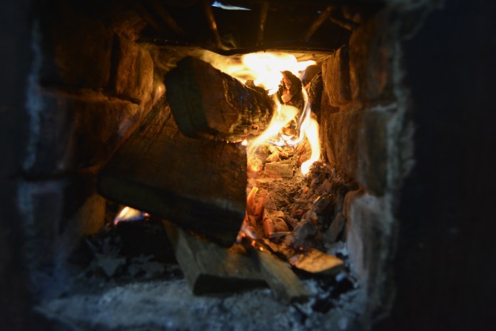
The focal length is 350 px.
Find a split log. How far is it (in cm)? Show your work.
Position in the image: (180, 177)
Edge pixels: (118, 150), (244, 207)
Size in pixels = sqrt((244 - 118)**2 + (207 - 150)**2) = 138 px
Real size ~ 13.3 cm
Depth = focal length * real size / size in pixels = 350 * 13.3 / 138 = 33.7 cm
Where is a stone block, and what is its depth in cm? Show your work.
Position in the image: (75, 131)
Edge pixels: (28, 144), (148, 109)
Size in pixels = sqrt((148 - 28)**2 + (144 - 109)**2) = 125 px
Real size ~ 10.7 cm
Depth = focal length * real size / size in pixels = 350 * 10.7 / 125 = 30.0 cm
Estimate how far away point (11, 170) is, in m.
0.262
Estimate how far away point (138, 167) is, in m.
0.338
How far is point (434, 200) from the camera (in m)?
0.257
